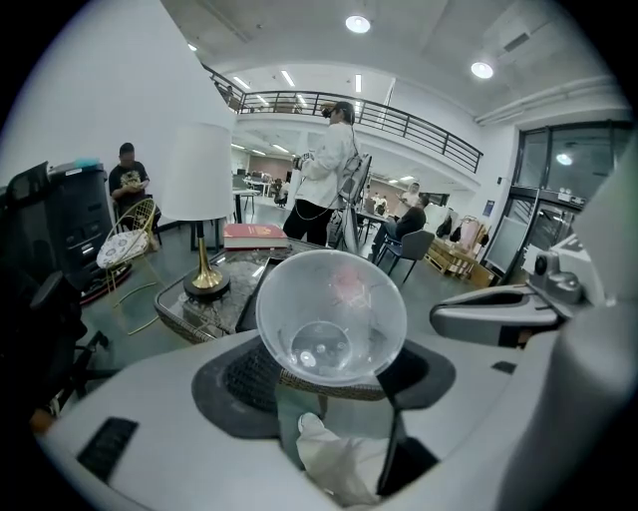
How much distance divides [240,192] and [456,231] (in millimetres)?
5233

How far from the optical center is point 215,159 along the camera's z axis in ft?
0.686

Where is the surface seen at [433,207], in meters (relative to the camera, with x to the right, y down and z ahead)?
(3.951, -1.693, 4.472)

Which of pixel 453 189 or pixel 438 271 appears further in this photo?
pixel 453 189

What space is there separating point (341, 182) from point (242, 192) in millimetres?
999

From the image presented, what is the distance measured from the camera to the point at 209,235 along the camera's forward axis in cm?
190.7

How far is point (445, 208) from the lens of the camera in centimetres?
396.6

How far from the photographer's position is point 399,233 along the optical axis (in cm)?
227.6

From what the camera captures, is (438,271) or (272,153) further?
(272,153)

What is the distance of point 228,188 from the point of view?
0.262m

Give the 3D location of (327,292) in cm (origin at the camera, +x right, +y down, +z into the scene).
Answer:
(0.4, 2.4, 9.2)

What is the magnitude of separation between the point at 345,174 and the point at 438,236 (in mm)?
4726

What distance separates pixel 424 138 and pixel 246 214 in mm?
5128

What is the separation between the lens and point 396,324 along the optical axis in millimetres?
65

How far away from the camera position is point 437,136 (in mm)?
2948

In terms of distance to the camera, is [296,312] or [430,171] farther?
[430,171]

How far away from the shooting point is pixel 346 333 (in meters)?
0.087

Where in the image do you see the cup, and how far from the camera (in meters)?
(330, 317), 0.094 meters
